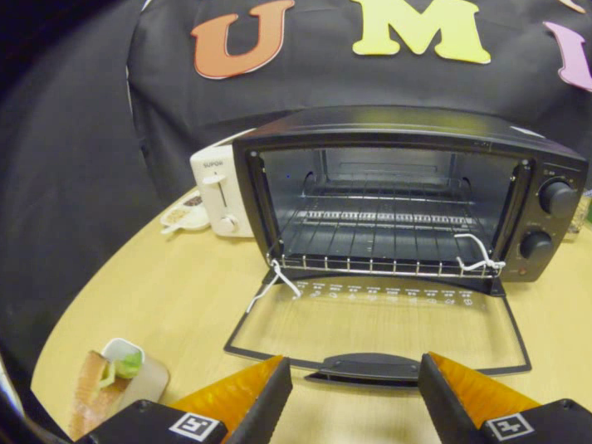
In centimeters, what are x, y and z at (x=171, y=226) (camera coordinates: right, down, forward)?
(-23.5, 0.2, 47.4)

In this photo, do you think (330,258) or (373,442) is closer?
(373,442)

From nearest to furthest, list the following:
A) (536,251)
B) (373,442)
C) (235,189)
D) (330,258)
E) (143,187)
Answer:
(373,442), (536,251), (330,258), (235,189), (143,187)

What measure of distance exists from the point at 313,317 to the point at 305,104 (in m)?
0.572

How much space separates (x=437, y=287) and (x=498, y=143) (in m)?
0.182

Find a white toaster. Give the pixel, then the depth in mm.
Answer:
[220,193], 367 mm

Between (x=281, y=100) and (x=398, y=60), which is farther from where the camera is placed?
(x=281, y=100)

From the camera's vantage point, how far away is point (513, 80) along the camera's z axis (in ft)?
1.382

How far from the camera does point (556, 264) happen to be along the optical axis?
234mm

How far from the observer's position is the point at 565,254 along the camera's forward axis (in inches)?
9.65

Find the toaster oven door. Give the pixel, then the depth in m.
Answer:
[378,330], 0.222 m

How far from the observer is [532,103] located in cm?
42.6

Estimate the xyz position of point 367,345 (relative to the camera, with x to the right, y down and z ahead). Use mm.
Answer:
(59, 125, 210)

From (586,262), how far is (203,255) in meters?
0.579

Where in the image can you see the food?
[98, 384]

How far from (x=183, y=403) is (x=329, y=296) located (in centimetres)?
21.1

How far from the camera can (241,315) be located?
0.891 ft

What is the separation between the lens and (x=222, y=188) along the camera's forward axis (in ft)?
1.184

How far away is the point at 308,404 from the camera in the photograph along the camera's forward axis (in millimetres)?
170

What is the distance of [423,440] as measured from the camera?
117 mm
